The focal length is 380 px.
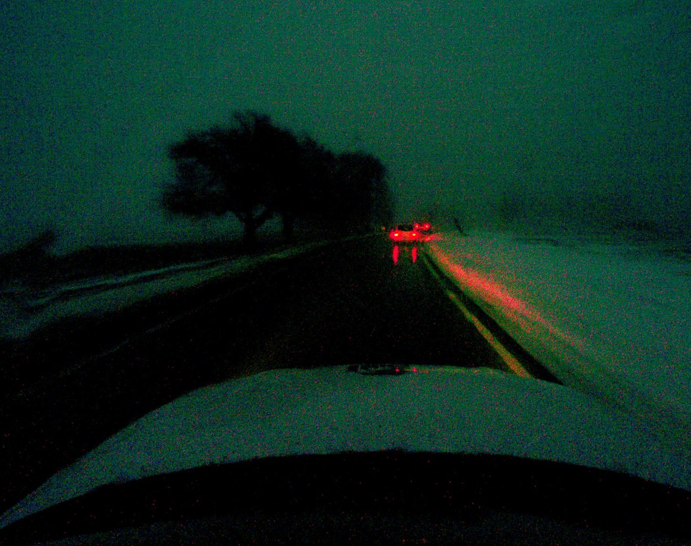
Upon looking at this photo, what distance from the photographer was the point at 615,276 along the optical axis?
10305 millimetres

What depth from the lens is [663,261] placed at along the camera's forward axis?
13.3m

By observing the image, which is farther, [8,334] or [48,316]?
[48,316]

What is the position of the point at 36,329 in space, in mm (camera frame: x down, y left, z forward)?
(711, 4211, 5791)

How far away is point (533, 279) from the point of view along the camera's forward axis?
9.48 m

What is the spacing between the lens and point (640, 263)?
12797mm

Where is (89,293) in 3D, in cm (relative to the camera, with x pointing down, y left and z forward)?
(39, 601, 975)

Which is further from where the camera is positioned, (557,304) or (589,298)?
(589,298)

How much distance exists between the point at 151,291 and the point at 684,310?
1015cm

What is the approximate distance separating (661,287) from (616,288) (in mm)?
1126

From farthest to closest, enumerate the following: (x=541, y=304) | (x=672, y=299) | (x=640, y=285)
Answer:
1. (x=640, y=285)
2. (x=672, y=299)
3. (x=541, y=304)

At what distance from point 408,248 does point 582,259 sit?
487 inches

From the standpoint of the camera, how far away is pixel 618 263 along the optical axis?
13.1 m

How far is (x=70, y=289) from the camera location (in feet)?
36.3

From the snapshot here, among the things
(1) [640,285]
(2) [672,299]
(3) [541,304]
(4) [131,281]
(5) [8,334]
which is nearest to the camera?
(5) [8,334]

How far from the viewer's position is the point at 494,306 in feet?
22.2

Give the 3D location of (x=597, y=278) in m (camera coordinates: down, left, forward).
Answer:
(0.13, -6.76, 9.86)

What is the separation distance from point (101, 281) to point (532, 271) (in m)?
13.7

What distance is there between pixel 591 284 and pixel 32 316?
11.2 m

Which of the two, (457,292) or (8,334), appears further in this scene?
(457,292)

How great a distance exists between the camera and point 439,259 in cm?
1528

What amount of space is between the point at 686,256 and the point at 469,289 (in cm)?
1222

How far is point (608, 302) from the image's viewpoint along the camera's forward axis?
273 inches
